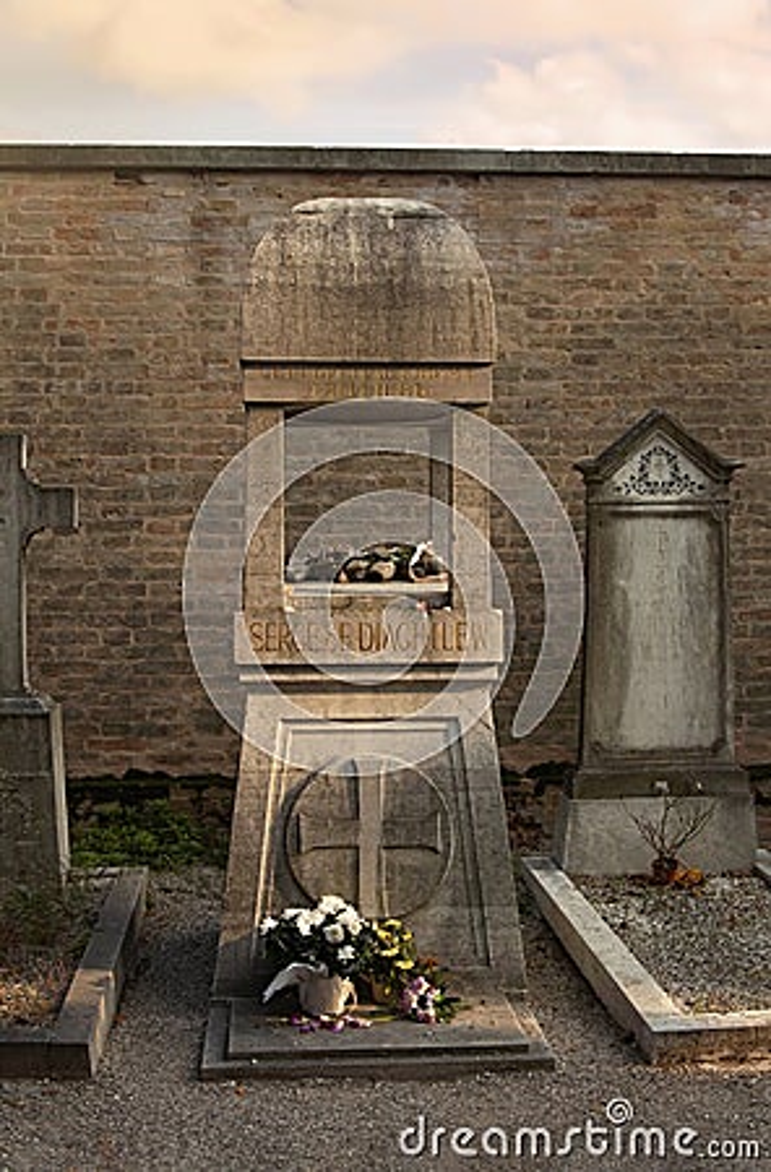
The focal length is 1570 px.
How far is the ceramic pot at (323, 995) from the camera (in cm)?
612.5
